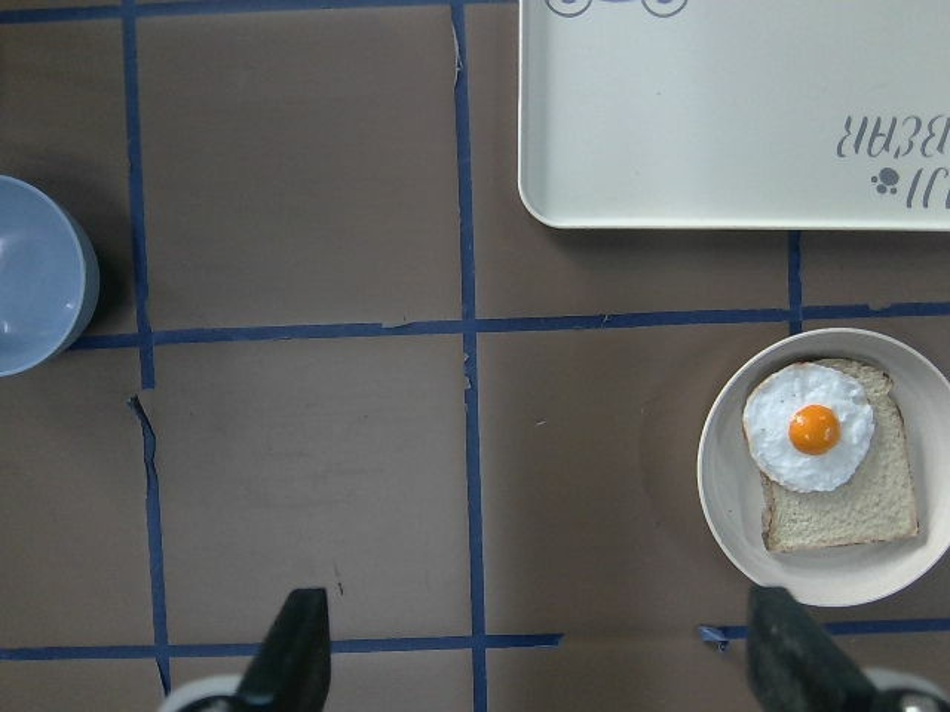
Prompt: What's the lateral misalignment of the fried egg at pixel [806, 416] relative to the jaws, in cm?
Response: 22 cm to the right

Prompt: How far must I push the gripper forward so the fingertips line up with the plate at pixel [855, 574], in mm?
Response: 330 mm

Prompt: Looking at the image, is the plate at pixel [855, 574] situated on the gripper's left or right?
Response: right

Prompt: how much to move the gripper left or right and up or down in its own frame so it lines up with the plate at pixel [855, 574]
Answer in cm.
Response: 26 cm to the right, 14 cm down

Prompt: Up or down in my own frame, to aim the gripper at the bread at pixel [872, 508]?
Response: down

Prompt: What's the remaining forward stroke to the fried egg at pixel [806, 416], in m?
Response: 0.32 m

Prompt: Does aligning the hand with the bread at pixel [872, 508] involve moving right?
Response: yes

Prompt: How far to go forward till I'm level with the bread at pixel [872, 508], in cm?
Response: 33 cm

